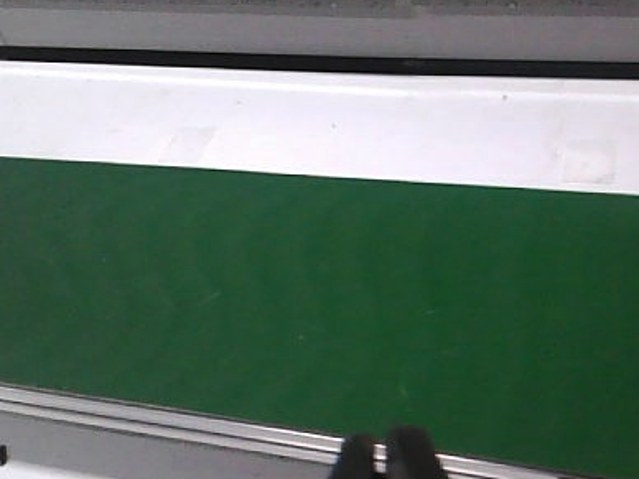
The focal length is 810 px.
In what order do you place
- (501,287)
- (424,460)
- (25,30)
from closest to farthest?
(424,460)
(501,287)
(25,30)

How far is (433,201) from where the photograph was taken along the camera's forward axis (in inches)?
15.36

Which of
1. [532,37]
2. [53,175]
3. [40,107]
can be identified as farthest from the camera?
[40,107]

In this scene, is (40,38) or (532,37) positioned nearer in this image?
(532,37)

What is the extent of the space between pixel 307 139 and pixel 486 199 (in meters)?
0.208

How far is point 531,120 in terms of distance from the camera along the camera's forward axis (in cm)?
53.1

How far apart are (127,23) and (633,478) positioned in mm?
530

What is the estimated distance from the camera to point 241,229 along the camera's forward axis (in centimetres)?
40.5

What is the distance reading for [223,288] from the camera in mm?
379

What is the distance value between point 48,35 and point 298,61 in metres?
0.221

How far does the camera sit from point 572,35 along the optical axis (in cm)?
53.9

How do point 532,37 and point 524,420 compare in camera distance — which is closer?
point 524,420

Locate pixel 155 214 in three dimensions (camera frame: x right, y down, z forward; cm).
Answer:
(-8.4, -1.2, 42.7)

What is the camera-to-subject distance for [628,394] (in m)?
0.294

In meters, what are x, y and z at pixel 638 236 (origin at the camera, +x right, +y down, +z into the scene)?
(0.140, -0.002, 0.348)

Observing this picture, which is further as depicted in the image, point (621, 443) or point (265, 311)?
point (265, 311)

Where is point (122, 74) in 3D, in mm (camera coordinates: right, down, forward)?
(-157, -132, 675)

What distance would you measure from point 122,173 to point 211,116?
162 mm

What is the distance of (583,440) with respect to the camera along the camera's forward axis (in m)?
0.284

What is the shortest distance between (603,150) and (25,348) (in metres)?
0.347

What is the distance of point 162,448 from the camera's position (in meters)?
0.409

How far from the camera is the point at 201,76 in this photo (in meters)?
0.650

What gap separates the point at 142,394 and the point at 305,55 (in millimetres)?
354
